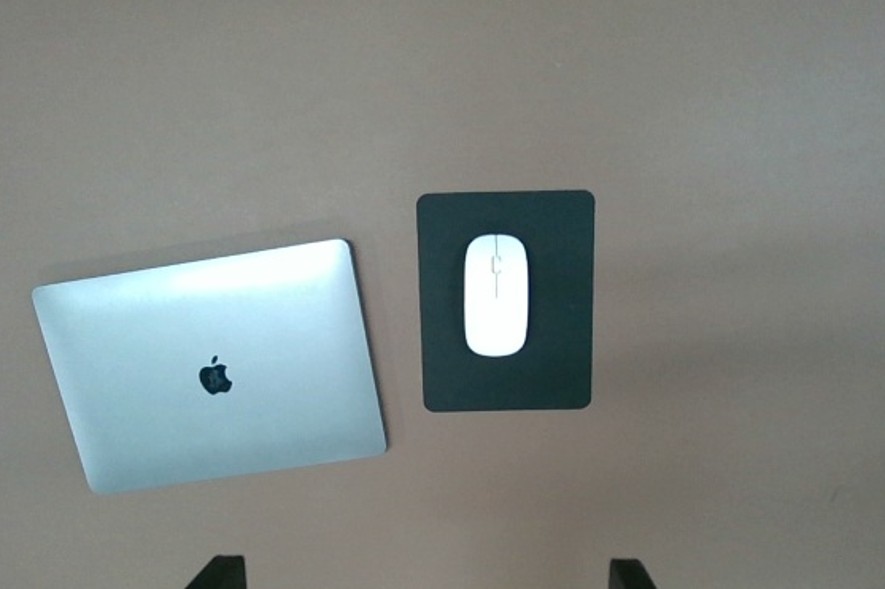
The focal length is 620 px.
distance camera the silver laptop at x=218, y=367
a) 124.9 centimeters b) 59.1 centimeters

b) 59.1 centimeters

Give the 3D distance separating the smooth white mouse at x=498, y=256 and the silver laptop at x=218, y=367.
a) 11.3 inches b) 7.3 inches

a) 11.3 inches

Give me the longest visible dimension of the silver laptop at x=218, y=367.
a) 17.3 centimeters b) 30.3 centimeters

b) 30.3 centimeters

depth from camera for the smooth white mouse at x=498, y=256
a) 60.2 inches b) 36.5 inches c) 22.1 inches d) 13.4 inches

c) 22.1 inches

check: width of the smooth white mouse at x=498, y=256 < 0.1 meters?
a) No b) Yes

b) Yes

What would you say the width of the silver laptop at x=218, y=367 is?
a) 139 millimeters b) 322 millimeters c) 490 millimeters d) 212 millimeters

d) 212 millimeters

